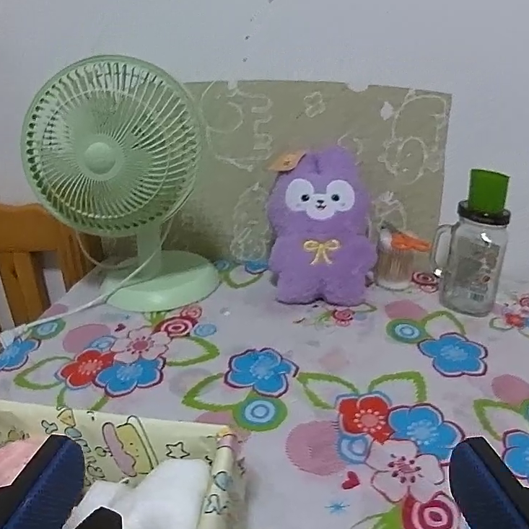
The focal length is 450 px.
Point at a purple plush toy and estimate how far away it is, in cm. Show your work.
Pixel: (323, 254)
Endpoints: (273, 228), (367, 225)
Apparent span = √((367 − 273)² + (228 − 225)²) = 94 px
True span ≈ 12.5 cm
Distance from the camera = focal length × true span ÷ apparent span = 450 × 12.5 ÷ 94 = 59.8 cm
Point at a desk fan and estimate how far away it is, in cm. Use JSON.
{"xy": [110, 143], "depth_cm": 42.5}
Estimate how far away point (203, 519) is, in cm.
19.0
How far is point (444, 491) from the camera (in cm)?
30.9
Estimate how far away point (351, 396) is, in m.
0.42
